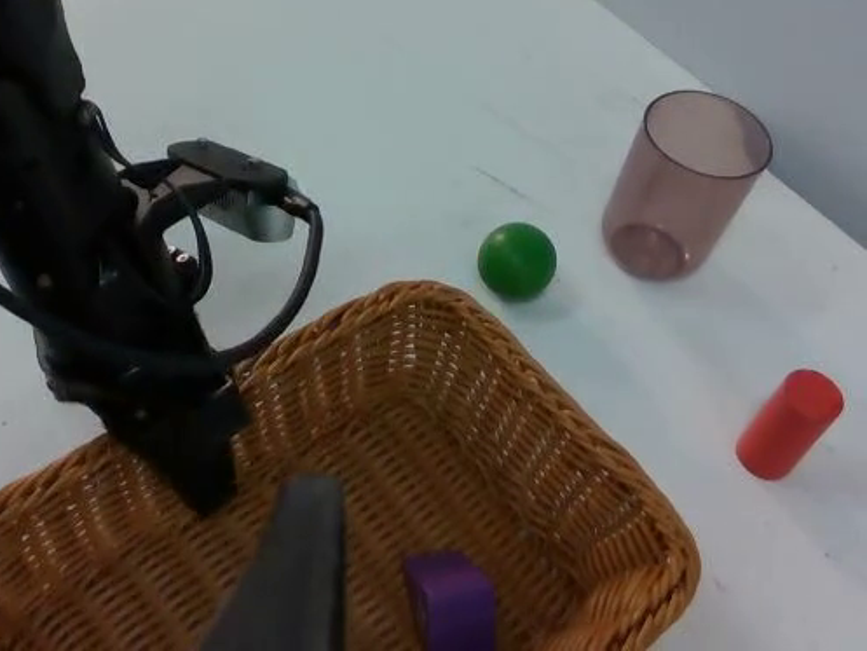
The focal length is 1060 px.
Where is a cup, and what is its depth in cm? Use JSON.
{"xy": [702, 149], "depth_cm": 62.1}
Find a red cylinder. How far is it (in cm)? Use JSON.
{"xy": [806, 402], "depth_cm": 51.6}
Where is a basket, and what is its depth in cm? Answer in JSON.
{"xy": [407, 397], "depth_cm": 55.6}
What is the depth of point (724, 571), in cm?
52.0
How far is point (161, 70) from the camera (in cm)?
72.6
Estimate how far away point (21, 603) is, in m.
0.461
